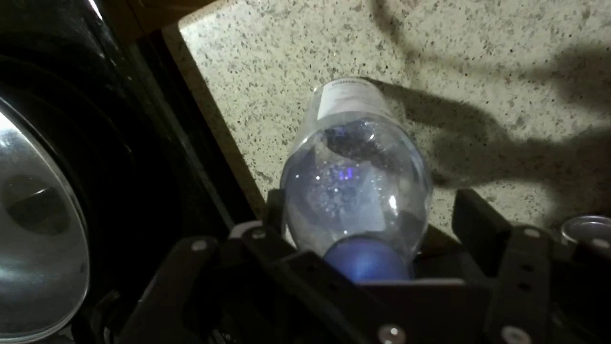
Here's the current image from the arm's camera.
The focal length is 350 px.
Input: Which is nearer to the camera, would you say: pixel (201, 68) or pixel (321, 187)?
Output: Pixel (321, 187).
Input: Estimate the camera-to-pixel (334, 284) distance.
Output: About 8.7 centimetres.
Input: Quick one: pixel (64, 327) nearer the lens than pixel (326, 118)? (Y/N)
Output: N.
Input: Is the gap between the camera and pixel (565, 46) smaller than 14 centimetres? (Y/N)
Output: N.
